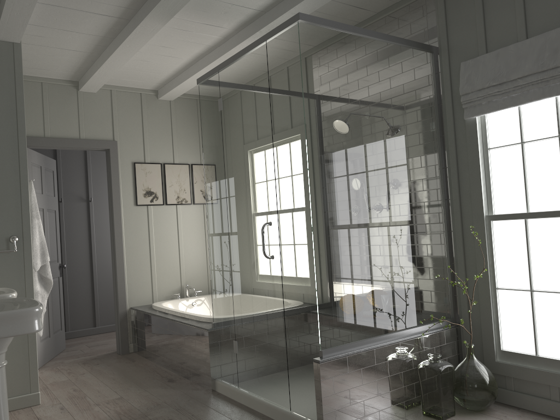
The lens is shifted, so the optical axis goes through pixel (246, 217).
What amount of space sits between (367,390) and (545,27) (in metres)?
2.29

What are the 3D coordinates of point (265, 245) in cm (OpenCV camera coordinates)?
(12, 18, 303)

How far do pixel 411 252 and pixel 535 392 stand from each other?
1.06 m

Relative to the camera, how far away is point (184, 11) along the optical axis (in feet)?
11.5

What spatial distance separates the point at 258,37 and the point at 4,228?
2394 mm

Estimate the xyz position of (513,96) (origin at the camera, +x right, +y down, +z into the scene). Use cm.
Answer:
(159, -72, 287)

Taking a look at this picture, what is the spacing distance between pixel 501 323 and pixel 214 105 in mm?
2397

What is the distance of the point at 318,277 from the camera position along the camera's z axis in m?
2.65

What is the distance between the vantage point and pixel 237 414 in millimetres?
3101

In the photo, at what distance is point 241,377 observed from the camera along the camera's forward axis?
333 centimetres

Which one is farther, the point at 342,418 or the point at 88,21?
the point at 88,21

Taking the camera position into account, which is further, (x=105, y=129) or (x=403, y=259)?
(x=105, y=129)

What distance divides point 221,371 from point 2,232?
6.17ft

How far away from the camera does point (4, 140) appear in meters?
3.53

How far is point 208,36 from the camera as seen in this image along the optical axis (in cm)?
396

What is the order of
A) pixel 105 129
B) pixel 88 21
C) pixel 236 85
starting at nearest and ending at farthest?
pixel 236 85 → pixel 88 21 → pixel 105 129

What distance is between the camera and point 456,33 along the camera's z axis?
319 centimetres

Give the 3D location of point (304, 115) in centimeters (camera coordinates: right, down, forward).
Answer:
(32, -57, 267)

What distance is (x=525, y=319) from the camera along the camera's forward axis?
2.90m

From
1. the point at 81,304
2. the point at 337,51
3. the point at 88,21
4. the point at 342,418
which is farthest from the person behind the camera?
the point at 81,304

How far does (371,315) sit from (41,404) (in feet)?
8.09

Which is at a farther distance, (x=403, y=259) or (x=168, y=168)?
(x=168, y=168)

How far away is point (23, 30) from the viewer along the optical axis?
11.2 ft
